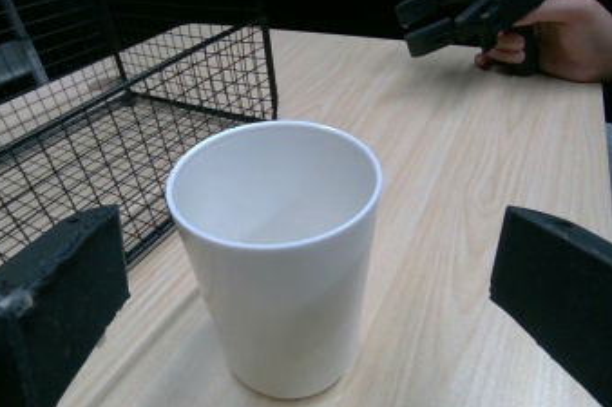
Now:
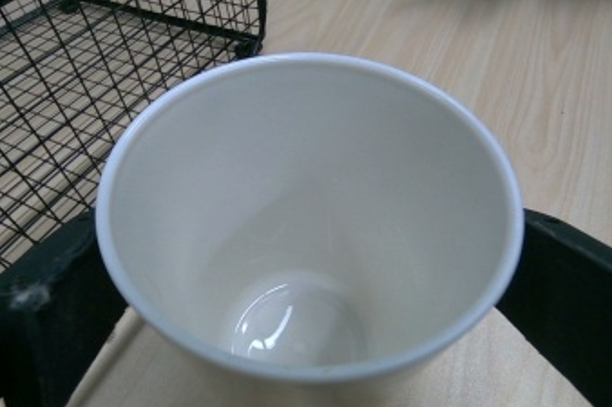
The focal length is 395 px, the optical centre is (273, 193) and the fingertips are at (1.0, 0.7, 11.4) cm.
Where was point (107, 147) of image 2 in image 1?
[145, 208]
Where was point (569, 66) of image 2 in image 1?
[519, 140]
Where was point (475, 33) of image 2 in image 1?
[445, 117]
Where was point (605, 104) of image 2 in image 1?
[546, 168]
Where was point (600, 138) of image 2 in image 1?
[539, 193]
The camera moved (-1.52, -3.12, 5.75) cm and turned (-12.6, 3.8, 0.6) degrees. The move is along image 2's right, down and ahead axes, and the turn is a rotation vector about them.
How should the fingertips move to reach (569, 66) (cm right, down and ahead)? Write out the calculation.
Match in image 1: (519, 140)
Lens distortion: small
Corrected for the turn = (519, 140) rotated by (12.6, -3.8, -0.6) degrees = (495, 49)
Disparity in x = 495 − 569 = -74 px
Pixels from centre = 495 − 273 = 222 px
Depth = (focal length × move right − pixels from centre × move ahead) / disparity = (395 × (-1.52) − 222 × 5.75) / (-74) = (-600.4 − 1276.5) / (-74) = -1876.9 / (-74) = 25.4 cm
Right of the camera ≈ 19.3 cm
Down from the camera ≈ -8.3 cm
From the fingertips = (right, down, depth) − fingertips = (19.3, -8.3, 25.4) − (1.0, 0.7, 11.4) = (18.3, -9.0, 14.0) cm
Between the fingers? no
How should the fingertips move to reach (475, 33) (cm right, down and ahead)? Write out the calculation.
Match in image 1: (445, 117)
Lens distortion: small
Corrected for the turn = (445, 117) rotated by (12.6, -3.8, -0.6) degrees = (424, 23)
Disparity in x = 424 − 475 = -51 px
Pixels from centre = 424 − 273 = 151 px
Depth = (focal length × move right − pixels from centre × move ahead) / disparity = (395 × (-1.52) − 151 × 5.75) / (-51) = (-600.4 − 868.25) / (-51) = -1468.65 / (-51) = 28.8 cm
Right of the camera ≈ 14.9 cm
Down from the camera ≈ -11.9 cm
From the fingertips = (right, down, depth) − fingertips = (14.9, -11.9, 28.8) − (1.0, 0.7, 11.4) = (13.9, -12.6, 17.4) cm
Between the fingers? no
